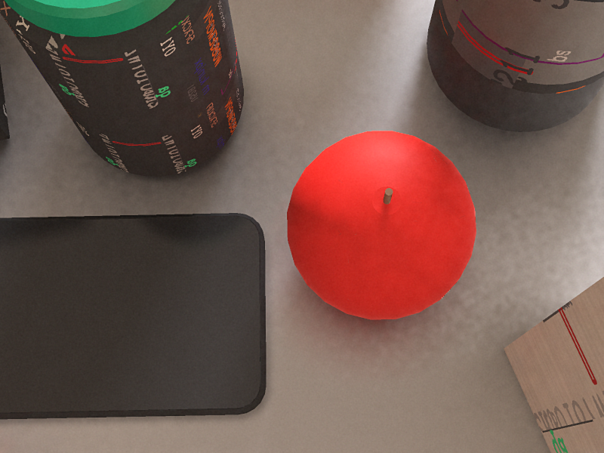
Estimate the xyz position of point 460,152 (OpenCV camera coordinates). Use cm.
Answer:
(6.4, -3.0, 39.0)

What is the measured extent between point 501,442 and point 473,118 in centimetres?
12.9

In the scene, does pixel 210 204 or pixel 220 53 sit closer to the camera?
pixel 220 53

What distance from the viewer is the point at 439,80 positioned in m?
0.394

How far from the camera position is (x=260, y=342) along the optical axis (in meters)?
0.363

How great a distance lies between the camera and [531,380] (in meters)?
0.347

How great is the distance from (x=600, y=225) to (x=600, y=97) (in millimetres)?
54

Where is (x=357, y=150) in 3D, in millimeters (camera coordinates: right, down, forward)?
(19, -26, 330)

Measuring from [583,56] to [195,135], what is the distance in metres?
0.139

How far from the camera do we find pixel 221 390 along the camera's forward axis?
35.9cm

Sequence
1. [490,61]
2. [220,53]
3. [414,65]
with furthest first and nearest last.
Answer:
[414,65], [490,61], [220,53]

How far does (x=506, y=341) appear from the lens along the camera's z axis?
0.370 m

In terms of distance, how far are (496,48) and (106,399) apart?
0.190 metres

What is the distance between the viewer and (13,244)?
37.4 cm

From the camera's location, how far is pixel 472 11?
32.7cm

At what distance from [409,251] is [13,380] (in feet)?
0.517

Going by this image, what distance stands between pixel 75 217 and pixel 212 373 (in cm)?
8.2

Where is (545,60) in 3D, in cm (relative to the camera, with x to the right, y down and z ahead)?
(8.3, -5.6, 32.7)

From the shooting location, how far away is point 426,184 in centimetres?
32.3

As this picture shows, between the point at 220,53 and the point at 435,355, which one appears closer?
the point at 220,53

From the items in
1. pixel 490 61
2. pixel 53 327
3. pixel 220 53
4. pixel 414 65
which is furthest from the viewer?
pixel 414 65

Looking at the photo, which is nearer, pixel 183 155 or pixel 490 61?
pixel 490 61

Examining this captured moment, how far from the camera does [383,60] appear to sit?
40.1 cm
